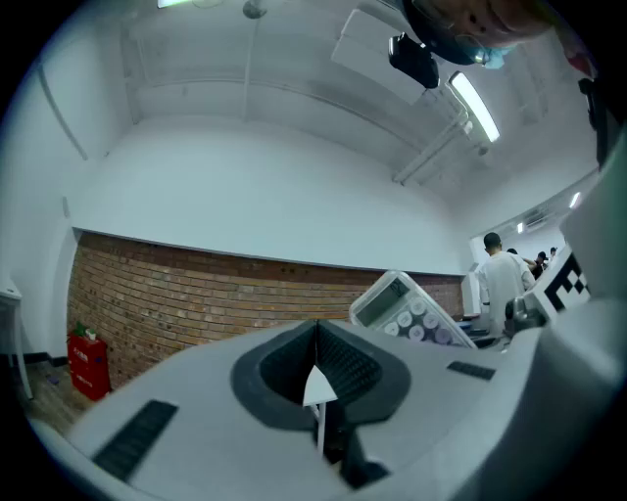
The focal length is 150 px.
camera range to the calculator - 0.141 meters
